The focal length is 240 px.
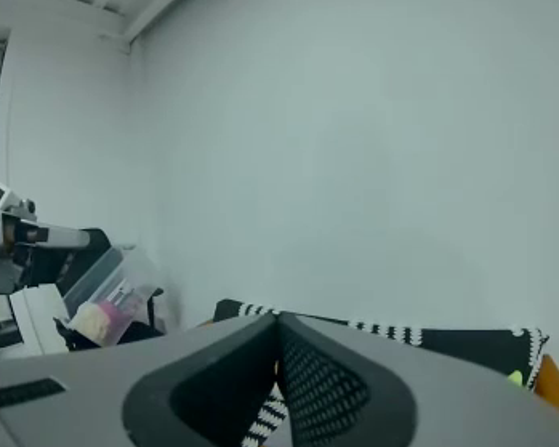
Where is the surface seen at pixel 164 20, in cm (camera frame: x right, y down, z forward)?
(-93.9, -160.1, 144.1)

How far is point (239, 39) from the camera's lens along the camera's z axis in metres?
1.098

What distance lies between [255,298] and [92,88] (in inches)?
75.49

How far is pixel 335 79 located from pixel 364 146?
0.314 m

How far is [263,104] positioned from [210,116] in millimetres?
381

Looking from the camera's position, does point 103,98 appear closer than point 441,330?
No

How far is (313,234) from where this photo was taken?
1.057 m

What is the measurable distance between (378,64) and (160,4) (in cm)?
160.5

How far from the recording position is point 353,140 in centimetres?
89.3

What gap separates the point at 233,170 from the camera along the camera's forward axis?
125.1 cm

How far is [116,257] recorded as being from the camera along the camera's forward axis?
1.475m

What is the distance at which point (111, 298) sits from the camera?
116.6cm

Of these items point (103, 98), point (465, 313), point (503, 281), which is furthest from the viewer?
point (103, 98)

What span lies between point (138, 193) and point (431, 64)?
6.565 feet

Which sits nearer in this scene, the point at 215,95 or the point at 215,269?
the point at 215,95

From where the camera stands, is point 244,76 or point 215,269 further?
point 215,269

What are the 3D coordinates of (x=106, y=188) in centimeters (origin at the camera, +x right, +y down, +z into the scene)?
(-127.3, -23.7, 155.2)

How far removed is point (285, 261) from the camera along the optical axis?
1.159m

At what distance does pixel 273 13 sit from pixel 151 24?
1.349 m

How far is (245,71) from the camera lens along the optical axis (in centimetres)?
111.0

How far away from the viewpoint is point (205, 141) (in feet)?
4.383

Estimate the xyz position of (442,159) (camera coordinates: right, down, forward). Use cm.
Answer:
(57.3, -21.6, 73.0)

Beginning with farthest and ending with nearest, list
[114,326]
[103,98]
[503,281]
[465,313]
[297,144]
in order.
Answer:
[103,98]
[114,326]
[297,144]
[465,313]
[503,281]
